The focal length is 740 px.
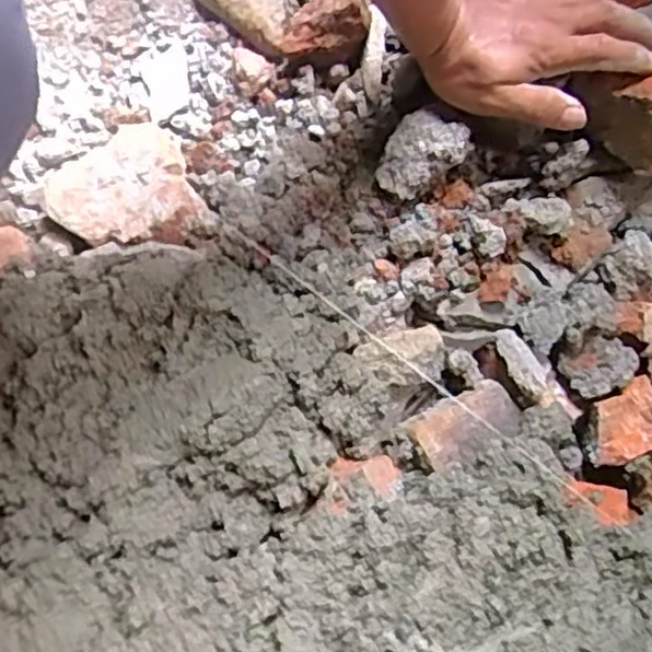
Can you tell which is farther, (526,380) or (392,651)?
(526,380)

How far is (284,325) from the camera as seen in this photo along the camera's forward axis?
459 millimetres

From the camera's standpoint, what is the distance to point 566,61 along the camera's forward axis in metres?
0.45

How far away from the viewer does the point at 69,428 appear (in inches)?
17.84

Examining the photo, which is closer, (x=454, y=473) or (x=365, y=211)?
(x=454, y=473)

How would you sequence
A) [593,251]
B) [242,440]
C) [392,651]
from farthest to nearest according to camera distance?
1. [593,251]
2. [242,440]
3. [392,651]

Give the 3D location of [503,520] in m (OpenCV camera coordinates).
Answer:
(0.099, 0.108, 0.407)

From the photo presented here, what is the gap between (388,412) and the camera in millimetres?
473

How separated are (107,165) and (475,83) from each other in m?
0.25

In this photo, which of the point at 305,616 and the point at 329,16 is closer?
the point at 305,616

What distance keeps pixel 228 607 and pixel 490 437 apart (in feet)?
0.57

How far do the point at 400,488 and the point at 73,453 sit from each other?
191mm

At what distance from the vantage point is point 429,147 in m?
0.48

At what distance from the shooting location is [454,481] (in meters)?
0.42

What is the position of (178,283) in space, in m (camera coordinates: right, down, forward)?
(-0.089, -0.026, 0.463)

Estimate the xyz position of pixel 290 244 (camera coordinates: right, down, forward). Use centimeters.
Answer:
(-2.3, -5.4, 49.3)

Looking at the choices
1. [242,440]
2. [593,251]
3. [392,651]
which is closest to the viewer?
[392,651]

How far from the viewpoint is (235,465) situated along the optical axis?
1.423 feet

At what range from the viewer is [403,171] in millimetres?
492

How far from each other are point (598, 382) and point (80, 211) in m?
0.35

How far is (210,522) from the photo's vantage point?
433 mm

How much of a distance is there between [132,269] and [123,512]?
14.7cm

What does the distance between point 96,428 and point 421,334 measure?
0.20 metres
